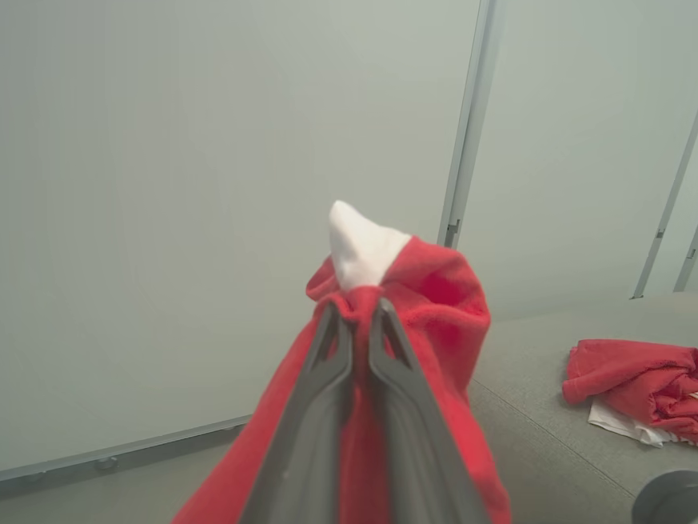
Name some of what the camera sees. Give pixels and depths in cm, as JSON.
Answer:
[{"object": "fabric", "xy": [447, 311], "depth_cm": 11.5}]

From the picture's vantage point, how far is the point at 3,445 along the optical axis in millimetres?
624

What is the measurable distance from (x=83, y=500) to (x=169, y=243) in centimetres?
50.1

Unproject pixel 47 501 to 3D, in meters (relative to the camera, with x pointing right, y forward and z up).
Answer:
(-0.546, 0.680, -0.432)

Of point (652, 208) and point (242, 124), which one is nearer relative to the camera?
point (242, 124)

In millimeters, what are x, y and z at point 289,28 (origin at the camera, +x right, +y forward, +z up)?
(-97, 647, 378)

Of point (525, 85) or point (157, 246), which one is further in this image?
point (525, 85)

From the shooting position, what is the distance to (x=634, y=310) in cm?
86.0

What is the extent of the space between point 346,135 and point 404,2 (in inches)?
10.26

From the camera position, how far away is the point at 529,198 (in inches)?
41.03

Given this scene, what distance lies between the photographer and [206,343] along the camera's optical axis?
29.20 inches

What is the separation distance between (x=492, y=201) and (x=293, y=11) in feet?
2.05

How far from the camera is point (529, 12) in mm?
846

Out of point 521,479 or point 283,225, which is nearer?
point 521,479

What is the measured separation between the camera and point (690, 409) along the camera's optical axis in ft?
1.35

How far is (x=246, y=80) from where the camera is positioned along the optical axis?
2.106ft

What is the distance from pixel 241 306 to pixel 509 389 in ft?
1.63

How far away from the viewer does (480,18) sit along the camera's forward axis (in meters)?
0.80
